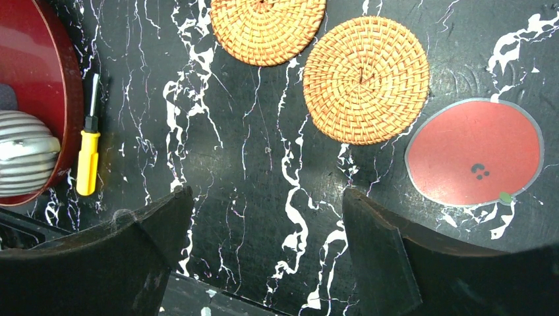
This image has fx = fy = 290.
Which has more distance from the camera: pixel (507, 185) or pixel (182, 272)?
pixel (182, 272)
In this picture, how far from the camera is pixel (262, 253)? Report lengths in centimetres. Roughly is fine. Leave out the unit.
29
Along the viewing direction, how far away is pixel (418, 270)? Report lengths in centimetres. Roughly is fine. Leave out the unit.
7
I need to know which of pixel (451, 186) and pixel (219, 206) is farther from the camera.
pixel (219, 206)
Report the depth value at pixel (518, 59). Report lengths in centimetres. Roughly is fine. Leave out the unit.
19
